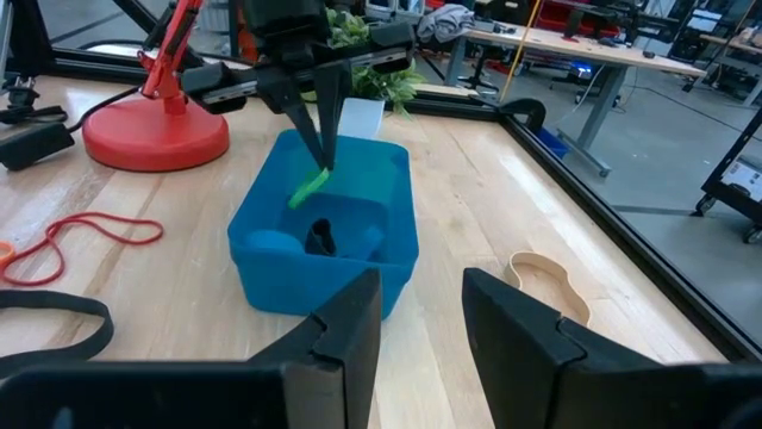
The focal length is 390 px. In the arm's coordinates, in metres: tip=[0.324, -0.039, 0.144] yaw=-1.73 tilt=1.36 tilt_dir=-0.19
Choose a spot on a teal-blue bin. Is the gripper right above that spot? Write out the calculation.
Teal-blue bin: at (292, 279)
Going straight down, the gripper lands: below the image
Error right in the image ~ -0.056 m
Error up in the image ~ 0.108 m
Image right, in the arm's axes = (cos(yaw), sin(yaw)) = (cos(-1.73), sin(-1.73)) = (-0.159, -0.987)
Image up, in the arm's axes = (-sin(yaw), cos(yaw)) = (0.987, -0.159)
Move = error right * image right + error up * image up = -0.056 * (-0.159, -0.987) + 0.108 * (0.987, -0.159) = (0.115, 0.038) m
New position = tip + move = (0.324, -0.039) + (0.115, 0.038) = (0.439, -0.001) m
Length of the move = sqrt(0.115**2 + 0.038**2) = 0.121 m
Lined up (within 0.02 m)? 0.121 >= 0.02, so no
